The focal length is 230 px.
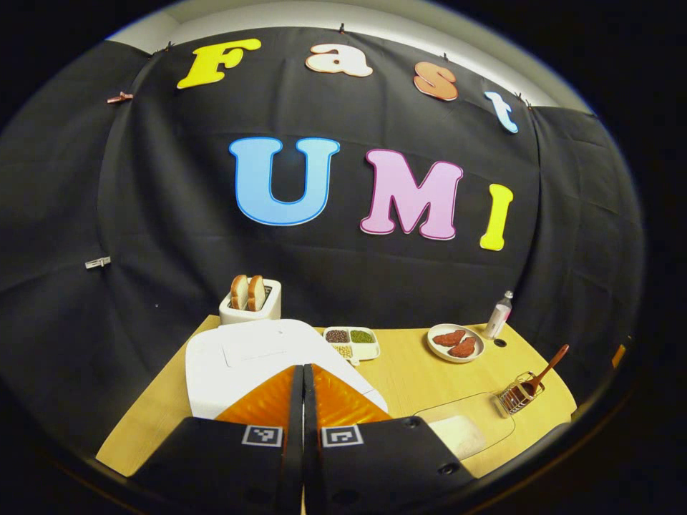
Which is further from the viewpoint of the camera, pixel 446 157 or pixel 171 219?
pixel 446 157

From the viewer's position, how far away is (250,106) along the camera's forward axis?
53.2 centimetres

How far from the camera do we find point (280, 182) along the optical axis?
2.056 feet

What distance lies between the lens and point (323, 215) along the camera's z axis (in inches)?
26.62

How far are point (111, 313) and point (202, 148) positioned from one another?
2.475 ft

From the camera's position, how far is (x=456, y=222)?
742 mm

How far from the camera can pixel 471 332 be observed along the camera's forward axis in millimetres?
672

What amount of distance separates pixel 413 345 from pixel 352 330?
0.653 ft

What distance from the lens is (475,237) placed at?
77.0 cm

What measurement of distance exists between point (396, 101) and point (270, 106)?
0.413 metres

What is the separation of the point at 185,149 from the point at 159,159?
101 mm

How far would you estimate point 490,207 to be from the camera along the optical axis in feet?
2.439

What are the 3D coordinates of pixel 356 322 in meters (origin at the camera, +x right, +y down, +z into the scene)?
(0.051, 0.261, 0.790)

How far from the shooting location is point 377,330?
705 mm

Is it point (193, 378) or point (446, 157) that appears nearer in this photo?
point (193, 378)

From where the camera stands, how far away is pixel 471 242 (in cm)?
77.3

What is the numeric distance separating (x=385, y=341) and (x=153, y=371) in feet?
3.066

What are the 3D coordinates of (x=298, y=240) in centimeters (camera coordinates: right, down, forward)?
(-13.7, -5.9, 68.3)

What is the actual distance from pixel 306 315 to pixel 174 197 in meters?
0.633

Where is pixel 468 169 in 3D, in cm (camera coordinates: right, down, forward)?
(47.3, -35.8, 68.9)

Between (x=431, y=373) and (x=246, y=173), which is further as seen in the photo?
(x=246, y=173)
